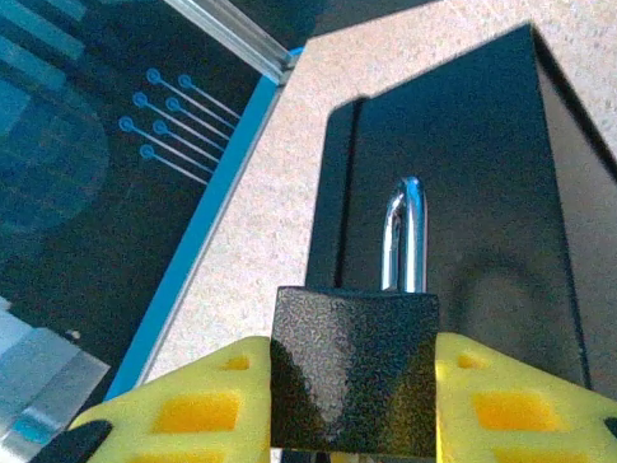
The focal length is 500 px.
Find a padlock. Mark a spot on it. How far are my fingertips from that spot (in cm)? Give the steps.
Where the fingertips would meet: at (355, 366), depth ~ 9.3 cm
Padlock: at (355, 374), depth ~ 8.4 cm
Forward = object depth - fingertip depth = 8.4 - 9.3 = -0.9 cm
Right of the fingertips ~ 0.0 cm
Down from the fingertips ~ -0.2 cm
Straight-line distance = sqrt(forward**2 + right**2 + down**2) = sqrt((-0.9)**2 + 0.0**2 + (-0.2)**2) = 0.9 cm
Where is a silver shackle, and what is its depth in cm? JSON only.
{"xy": [403, 234], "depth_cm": 10.8}
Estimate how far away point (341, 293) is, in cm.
8.9
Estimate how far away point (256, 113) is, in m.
0.746
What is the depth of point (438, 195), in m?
0.150
